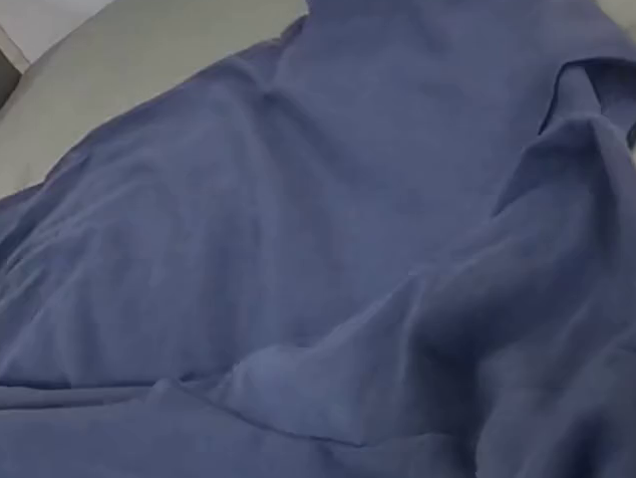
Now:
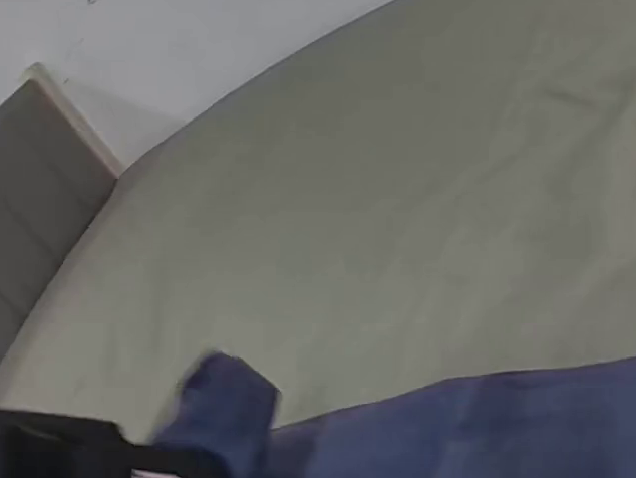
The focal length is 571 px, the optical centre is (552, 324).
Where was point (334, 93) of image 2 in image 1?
out of view
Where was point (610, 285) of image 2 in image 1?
hidden
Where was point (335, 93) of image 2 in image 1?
out of view
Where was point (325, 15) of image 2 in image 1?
out of view
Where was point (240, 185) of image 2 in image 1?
[111, 94]
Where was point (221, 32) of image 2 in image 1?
out of view
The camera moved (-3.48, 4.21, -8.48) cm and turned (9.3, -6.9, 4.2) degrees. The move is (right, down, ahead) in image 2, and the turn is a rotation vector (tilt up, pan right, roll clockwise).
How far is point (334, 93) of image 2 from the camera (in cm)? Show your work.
Match in image 1: out of view, so can't triangulate
Depth ≈ 69.4 cm
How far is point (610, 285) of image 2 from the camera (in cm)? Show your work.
Match in image 1: hidden, so can't triangulate
Depth ≈ 29.5 cm
